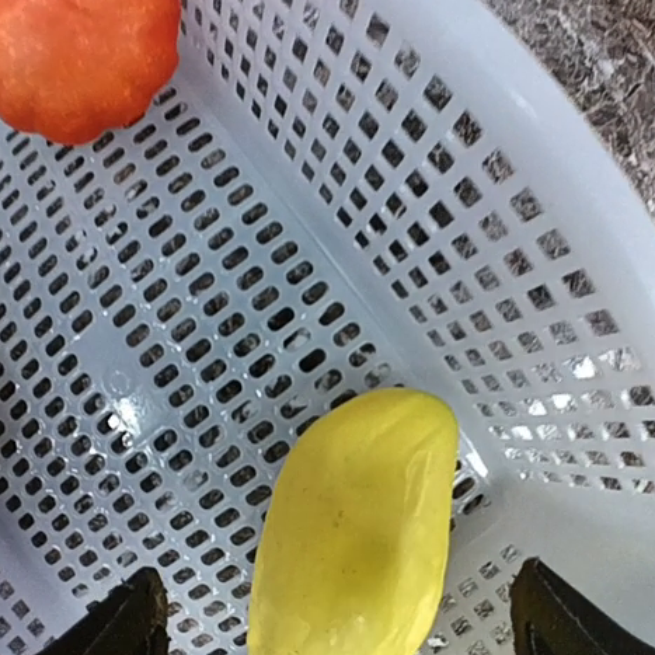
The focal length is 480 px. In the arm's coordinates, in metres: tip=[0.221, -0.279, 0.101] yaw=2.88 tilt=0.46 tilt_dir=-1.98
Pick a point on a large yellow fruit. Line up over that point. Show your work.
Large yellow fruit: pixel (352, 553)
Going straight down, the gripper lands at: (331, 534)
Offset right in the picture ≈ 0.007 m
Offset up in the picture ≈ -0.005 m
Picture right, in the arm's axes = (cos(yaw), sin(yaw)) = (cos(2.88), sin(2.88)) = (-0.966, 0.259)
Picture up, in the arm's axes = (-sin(yaw), cos(yaw)) = (-0.259, -0.966)
Move = offset right × picture right + offset up × picture up = 0.007 × (-0.966, 0.259) + (-0.005) × (-0.259, -0.966) = (-0.005, 0.007) m
Goal = tip + move = (0.221, -0.279) + (-0.005, 0.007) = (0.216, -0.272) m
Length of the move = √((-0.005)² + 0.007²) = 0.009 m
Lined up to begin with (within 0.02 m)? 0.009 < 0.02, so yes
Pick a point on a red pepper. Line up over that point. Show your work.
Red pepper: pixel (69, 70)
Going straight down, the gripper lands at: (331, 534)
Offset right in the picture ≈ -0.079 m
Offset up in the picture ≈ 0.139 m
Picture right, in the arm's axes = (cos(yaw), sin(yaw)) = (cos(2.88), sin(2.88)) = (-0.966, 0.259)
Picture up, in the arm's axes = (-sin(yaw), cos(yaw)) = (-0.259, -0.966)
Move = offset right × picture right + offset up × picture up = -0.079 × (-0.966, 0.259) + 0.139 × (-0.259, -0.966) = (0.040, -0.155) m
Goal = tip + move = (0.221, -0.279) + (0.040, -0.155) = (0.261, -0.434) m
Length of the move = √(0.040² + (-0.155)²) = 0.160 m
Lined up to begin with (within 0.02 m)? 0.160 ≥ 0.02, so no
